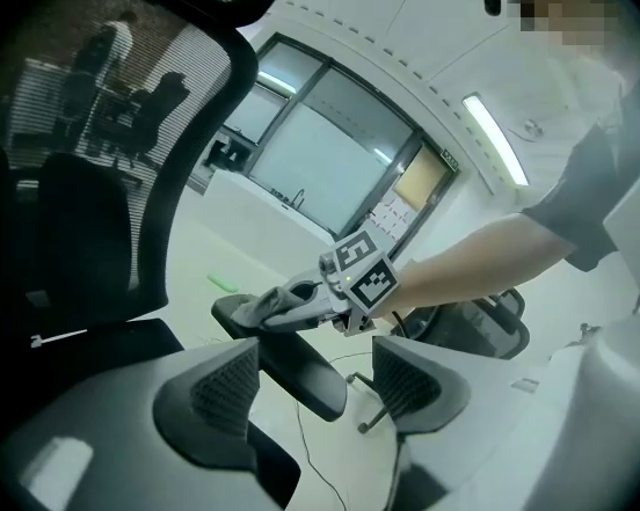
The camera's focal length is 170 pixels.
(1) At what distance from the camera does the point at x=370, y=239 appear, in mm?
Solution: 216mm
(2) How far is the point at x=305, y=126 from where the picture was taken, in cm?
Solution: 214.0cm
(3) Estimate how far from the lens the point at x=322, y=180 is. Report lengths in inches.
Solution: 94.8in
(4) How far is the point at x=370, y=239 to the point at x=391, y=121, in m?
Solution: 2.962m
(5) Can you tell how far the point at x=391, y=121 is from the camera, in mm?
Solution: 2151mm
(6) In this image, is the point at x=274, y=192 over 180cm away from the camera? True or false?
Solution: true
